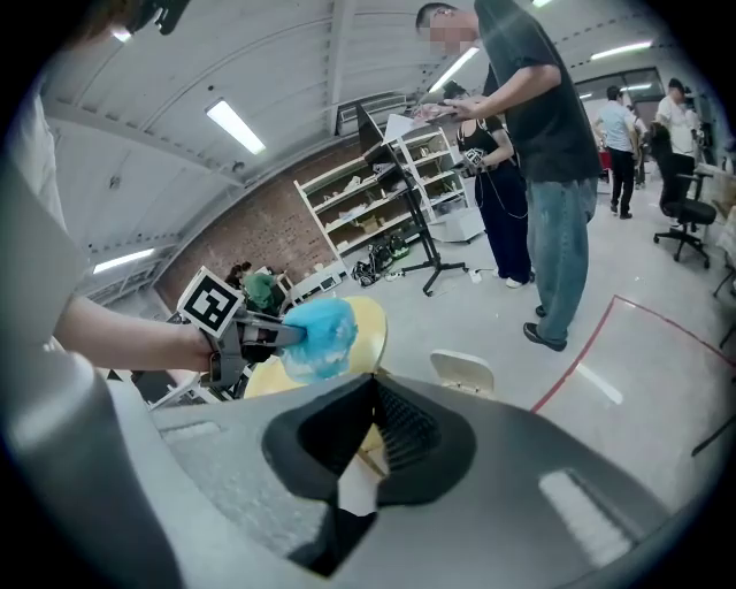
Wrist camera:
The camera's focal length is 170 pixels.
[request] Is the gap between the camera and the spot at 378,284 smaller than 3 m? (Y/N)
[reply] Y.
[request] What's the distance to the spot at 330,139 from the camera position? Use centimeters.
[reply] 271.3
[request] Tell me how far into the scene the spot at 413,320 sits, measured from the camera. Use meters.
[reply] 1.545
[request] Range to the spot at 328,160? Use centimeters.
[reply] 292.9
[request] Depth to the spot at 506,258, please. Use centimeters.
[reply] 120.9
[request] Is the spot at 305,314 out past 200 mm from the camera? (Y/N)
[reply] Y.
